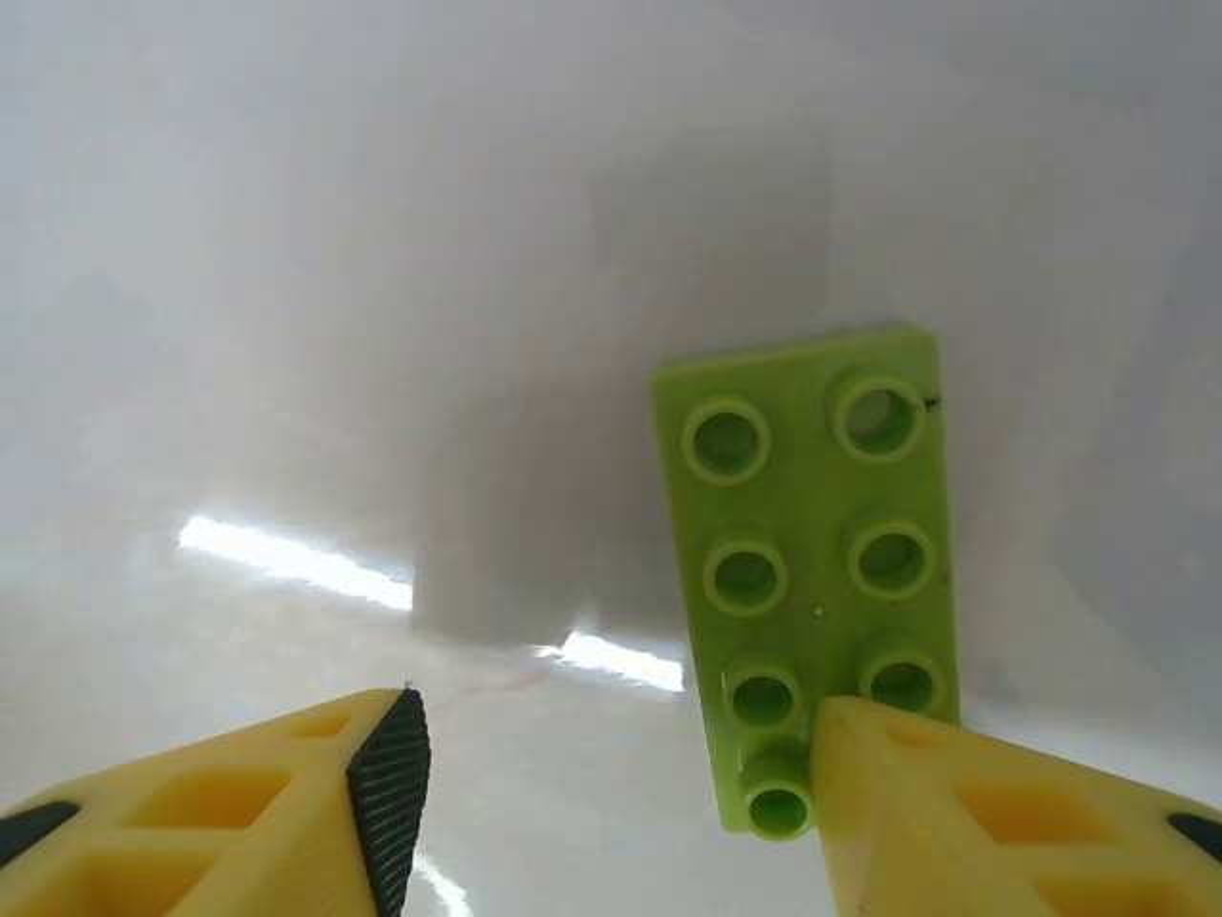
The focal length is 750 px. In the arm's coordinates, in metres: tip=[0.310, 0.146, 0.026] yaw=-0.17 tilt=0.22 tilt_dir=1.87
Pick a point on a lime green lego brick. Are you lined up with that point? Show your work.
Lime green lego brick: pixel (804, 463)
Spot straight below the gripper: (626, 674)
Offset right in the image ≈ 0.021 m
Offset up in the image ≈ 0.034 m
Image right, in the arm's axes = (cos(yaw), sin(yaw)) = (cos(-0.17), sin(-0.17)) = (0.986, -0.169)
Image up, in the arm's axes = (-sin(yaw), cos(yaw)) = (0.169, 0.986)
Move = offset right × image right + offset up × image up = 0.021 × (0.986, -0.169) + 0.034 × (0.169, 0.986) = (0.026, 0.030) m
New position = tip + move = (0.310, 0.146) + (0.026, 0.030) = (0.336, 0.176) m
Length of the move = √(0.026² + 0.030²) = 0.040 m
Lined up (within 0.02 m)? 0.040 ≥ 0.02, so no
